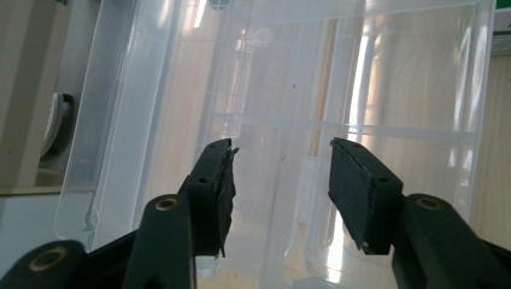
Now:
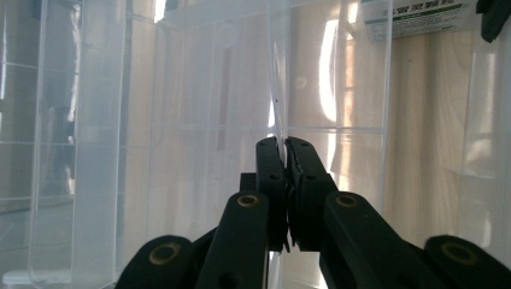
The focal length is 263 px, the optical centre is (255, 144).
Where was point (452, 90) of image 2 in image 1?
out of view
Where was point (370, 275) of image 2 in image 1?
on the gripper
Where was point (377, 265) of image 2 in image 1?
on the gripper
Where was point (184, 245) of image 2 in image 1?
on the gripper
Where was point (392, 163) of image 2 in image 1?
[483, 183]
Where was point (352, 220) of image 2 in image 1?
on the gripper
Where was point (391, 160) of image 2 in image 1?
[481, 180]
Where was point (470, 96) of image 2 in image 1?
out of view
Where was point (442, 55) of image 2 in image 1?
out of view
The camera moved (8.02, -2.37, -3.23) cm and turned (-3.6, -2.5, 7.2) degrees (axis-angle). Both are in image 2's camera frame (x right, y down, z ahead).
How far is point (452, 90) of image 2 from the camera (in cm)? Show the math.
Same point in image 1: out of view, so can't triangulate
Depth by eye ~ 23.1 cm
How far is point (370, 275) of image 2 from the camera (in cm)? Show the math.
Same point in image 1: it moves with the camera, so can't triangulate
Depth by eye ~ 4.9 cm
